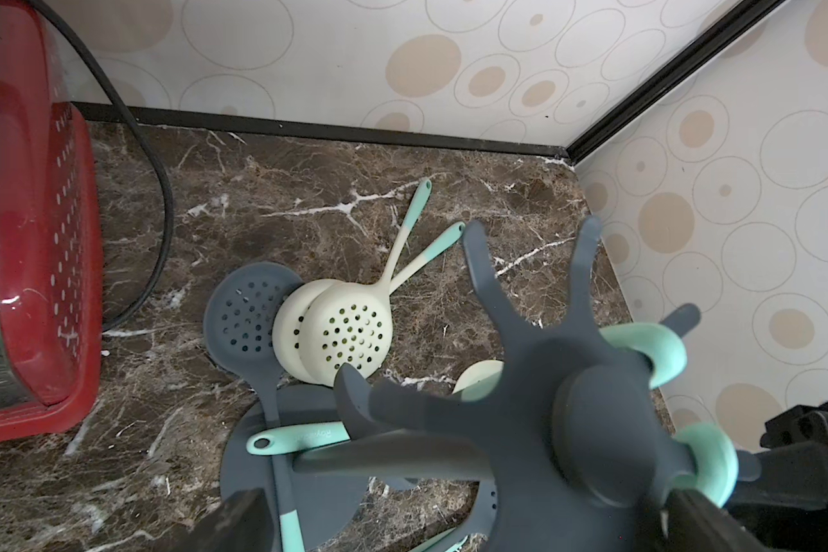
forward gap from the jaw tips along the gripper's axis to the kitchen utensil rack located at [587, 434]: 0.8 centimetres
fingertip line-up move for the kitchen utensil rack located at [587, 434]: right by 2.7 centimetres; up by 1.3 centimetres
